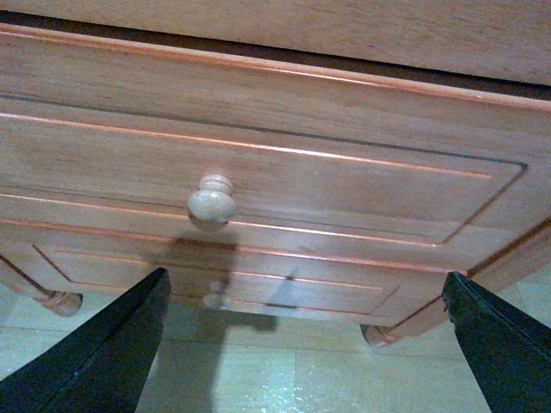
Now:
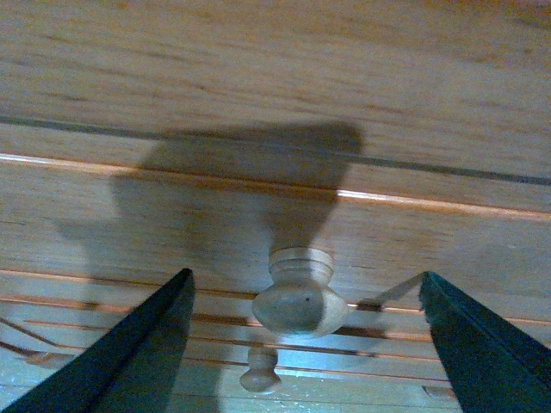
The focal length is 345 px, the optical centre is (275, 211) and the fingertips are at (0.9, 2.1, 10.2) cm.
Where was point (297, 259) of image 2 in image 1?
[210, 179]
